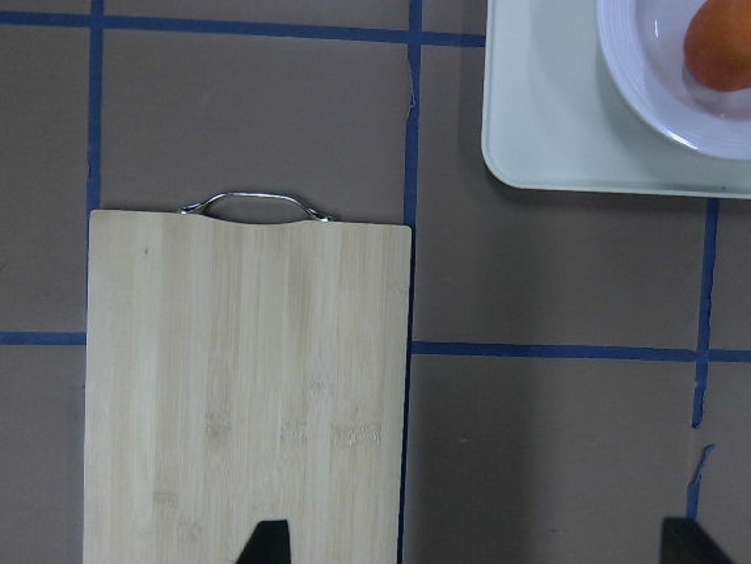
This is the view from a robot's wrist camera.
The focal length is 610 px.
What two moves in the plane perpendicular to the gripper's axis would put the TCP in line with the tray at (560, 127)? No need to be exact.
In the tool frame, pointing the fingers straight at the tray at (560, 127) calls for a shift of 9 cm right and 17 cm up.
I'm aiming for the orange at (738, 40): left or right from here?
Horizontally, the orange at (738, 40) is offset from the gripper to the right.
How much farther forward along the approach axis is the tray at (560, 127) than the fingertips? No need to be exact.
Ignoring sideways offset, the tray at (560, 127) is ahead of the fingertips along the approach axis by 33 cm.
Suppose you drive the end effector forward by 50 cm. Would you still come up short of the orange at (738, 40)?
No
